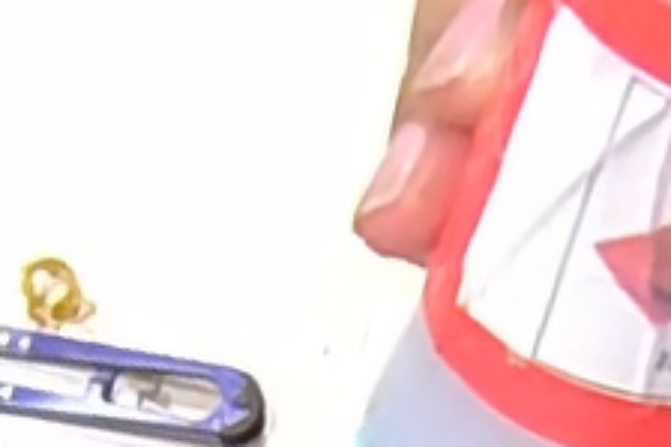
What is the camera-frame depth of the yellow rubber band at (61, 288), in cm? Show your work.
Edges: (23, 302), (93, 302)
True span across the view: about 1.8 cm
Apparent span = 93 - 23 = 70 px
Focal length: about 1730 px
Depth = focal length * true span / apparent span = 1730 * 1.8 / 70 = 44.5 cm
